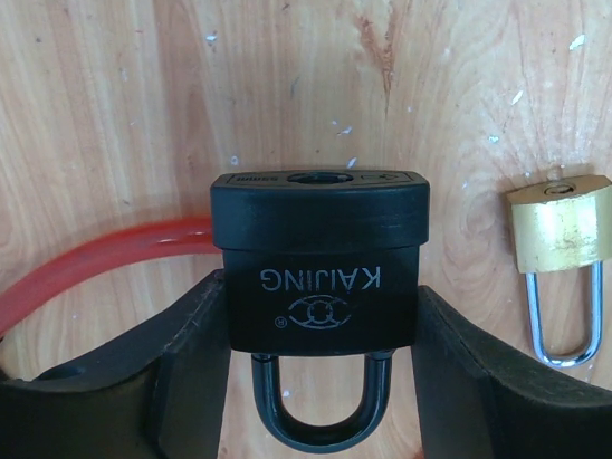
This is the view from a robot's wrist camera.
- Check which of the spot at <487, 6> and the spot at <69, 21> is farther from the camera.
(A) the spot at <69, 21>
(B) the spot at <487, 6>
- (A) the spot at <69, 21>
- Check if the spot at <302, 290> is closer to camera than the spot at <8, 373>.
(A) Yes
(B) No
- (A) Yes
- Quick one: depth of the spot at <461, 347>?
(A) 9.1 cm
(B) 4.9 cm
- (A) 9.1 cm
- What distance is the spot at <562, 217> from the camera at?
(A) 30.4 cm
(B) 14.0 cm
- (B) 14.0 cm
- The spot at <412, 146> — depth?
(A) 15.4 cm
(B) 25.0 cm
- (A) 15.4 cm
